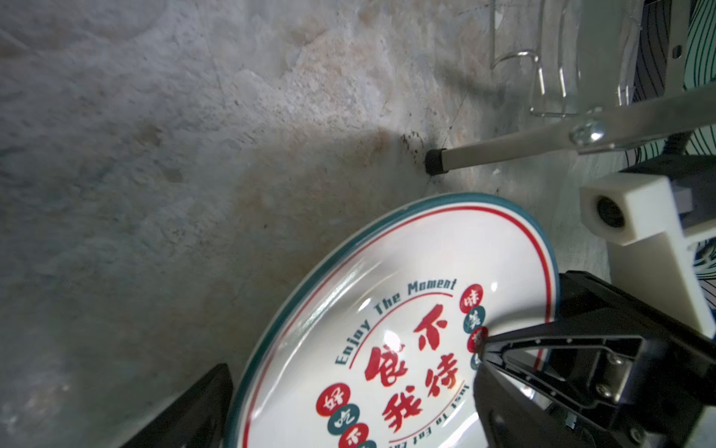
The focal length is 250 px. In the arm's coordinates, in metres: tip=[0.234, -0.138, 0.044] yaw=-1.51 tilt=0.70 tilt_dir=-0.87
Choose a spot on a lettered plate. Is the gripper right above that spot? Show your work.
Lettered plate: at (359, 375)
Spot straight below the gripper: (331, 357)
Gap right in the picture: about 0.019 m
Gap up in the picture: about -0.017 m
Picture right, in the arm's axes = (cos(yaw), sin(yaw)) = (cos(-1.51), sin(-1.51)) = (0.061, -0.998)
Picture up, in the arm's axes = (-sin(yaw), cos(yaw)) = (0.998, 0.061)
Move = gap right * picture right + gap up * picture up = 0.019 * (0.061, -0.998) + (-0.017) * (0.998, 0.061) = (-0.016, -0.020) m
Goal = tip + move = (0.234, -0.138) + (-0.016, -0.020) = (0.218, -0.158) m
Length of the move = sqrt((-0.016)^2 + (-0.020)^2) = 0.026 m
Lined up (within 0.02 m)? 0.026 >= 0.02, so no
